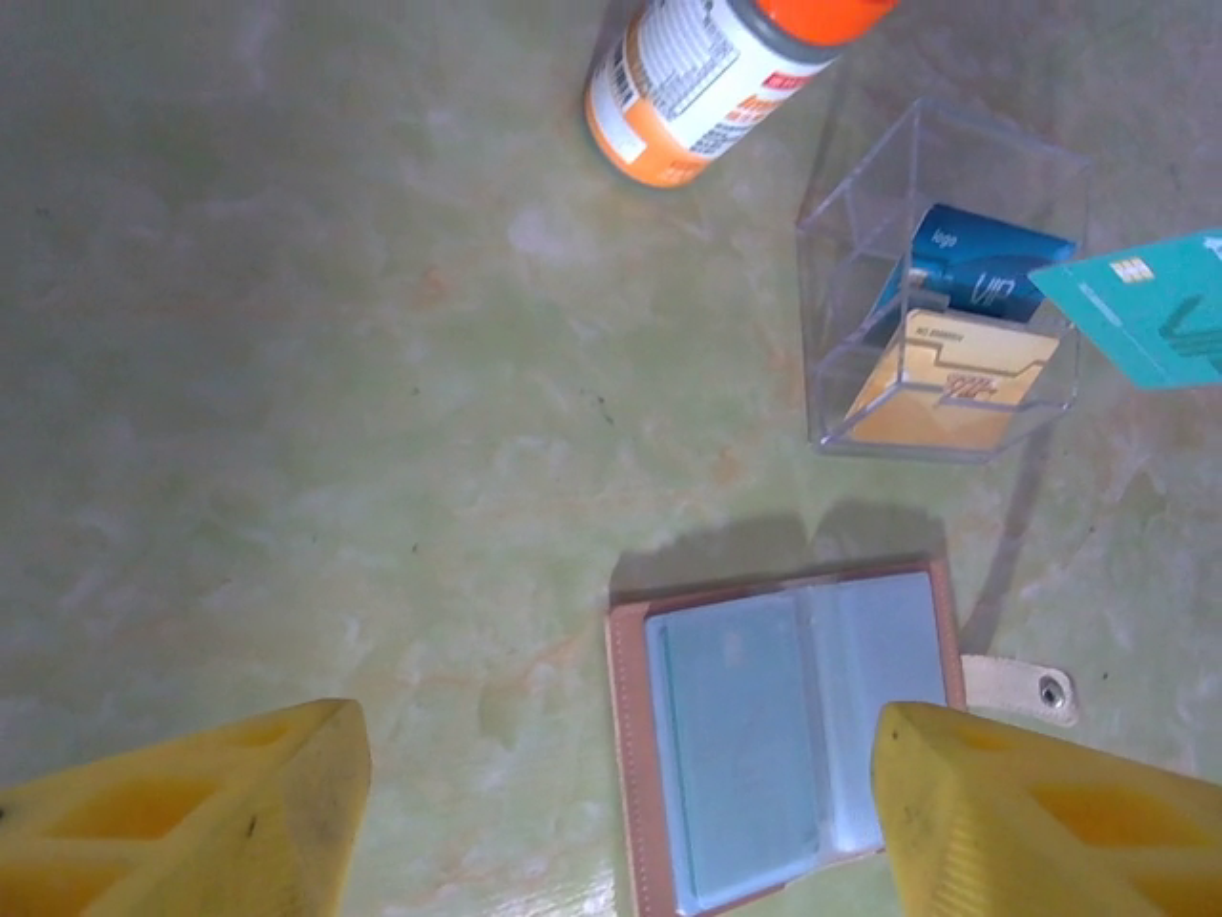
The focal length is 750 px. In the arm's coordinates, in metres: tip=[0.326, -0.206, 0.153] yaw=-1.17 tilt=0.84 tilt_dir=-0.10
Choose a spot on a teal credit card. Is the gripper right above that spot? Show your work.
Teal credit card: pixel (1146, 308)
Where the gripper would land: (395, 644)
Gap right in the image ≈ 0.210 m
Gap up in the image ≈ 0.108 m
Image right, in the arm's axes = (cos(yaw), sin(yaw)) = (cos(-1.17), sin(-1.17)) = (0.390, -0.921)
Image up, in the arm's axes = (-sin(yaw), cos(yaw)) = (0.921, 0.390)
Move = gap right × image right + gap up × image up = 0.210 × (0.390, -0.921) + 0.108 × (0.921, 0.390) = (0.181, -0.151) m
Target = tip + move = (0.326, -0.206) + (0.181, -0.151) = (0.507, -0.357) m
Length of the move = √(0.181² + (-0.151)²) = 0.236 m
Lined up (within 0.02 m)? 0.236 ≥ 0.02, so no
